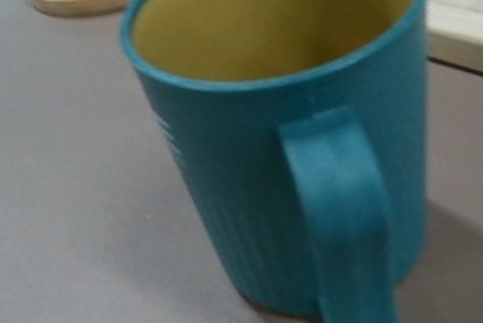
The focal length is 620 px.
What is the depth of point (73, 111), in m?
0.324
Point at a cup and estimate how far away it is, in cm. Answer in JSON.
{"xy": [275, 47], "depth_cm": 21.3}
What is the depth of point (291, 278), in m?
0.188
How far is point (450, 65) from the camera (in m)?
0.291
